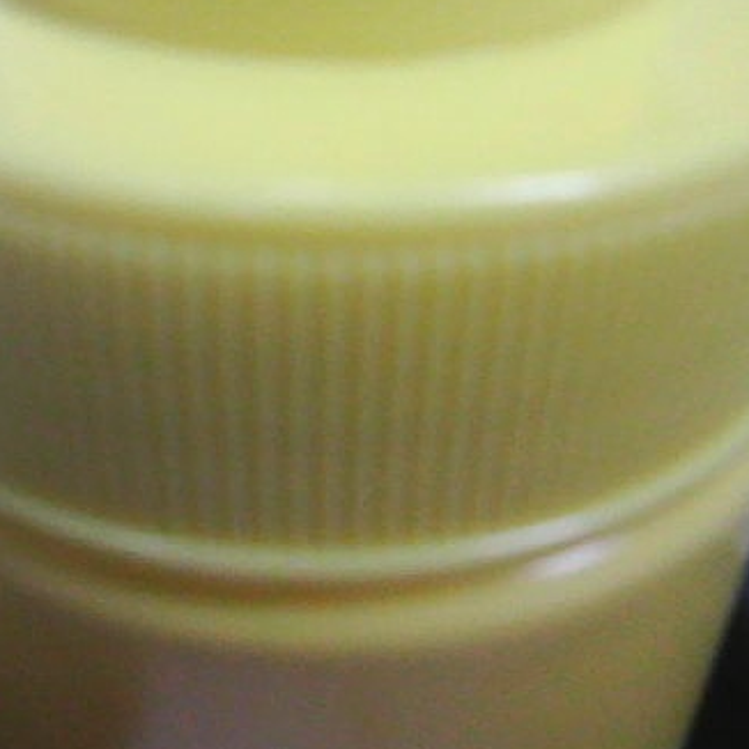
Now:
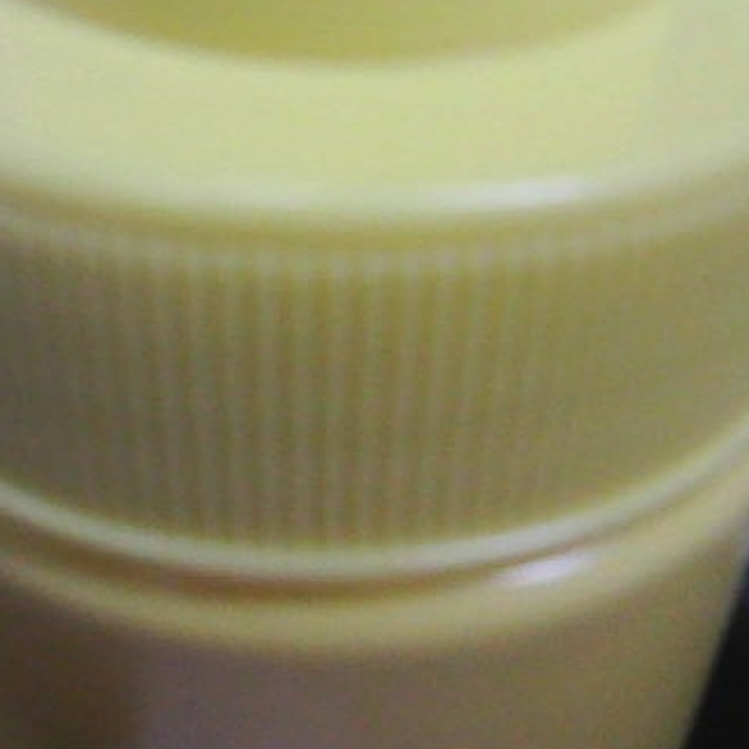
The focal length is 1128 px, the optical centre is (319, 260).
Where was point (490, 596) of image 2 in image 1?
moved
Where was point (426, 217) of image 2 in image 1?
moved
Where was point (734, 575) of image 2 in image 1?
on the gripper
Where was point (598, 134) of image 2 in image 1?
moved
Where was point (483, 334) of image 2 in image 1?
moved
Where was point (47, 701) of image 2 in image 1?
on the gripper
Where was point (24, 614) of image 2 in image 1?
on the gripper
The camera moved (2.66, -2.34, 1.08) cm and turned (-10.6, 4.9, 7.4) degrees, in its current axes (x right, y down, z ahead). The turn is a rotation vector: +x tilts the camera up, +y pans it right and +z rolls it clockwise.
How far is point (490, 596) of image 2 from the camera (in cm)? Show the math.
Match in image 1: it moved, so can't triangulate
Depth by eye ~ 4.8 cm
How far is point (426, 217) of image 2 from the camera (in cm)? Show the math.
Match in image 1: it moved, so can't triangulate
Depth by eye ~ 4.2 cm
